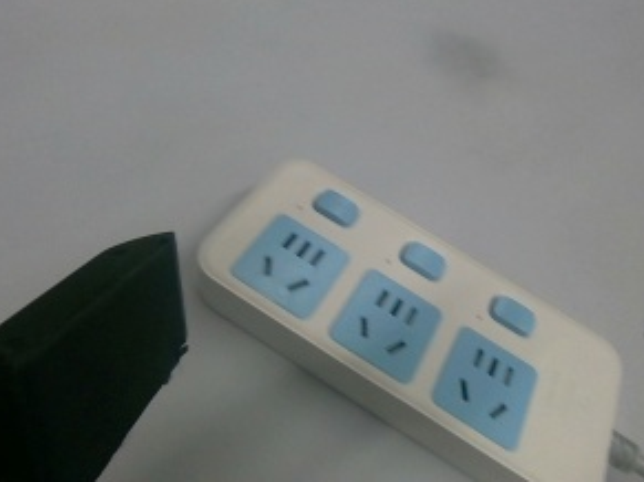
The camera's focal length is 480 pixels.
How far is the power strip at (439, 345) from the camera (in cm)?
17.8
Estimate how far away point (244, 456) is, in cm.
16.8
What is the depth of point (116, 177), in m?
0.218
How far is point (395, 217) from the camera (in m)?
0.210
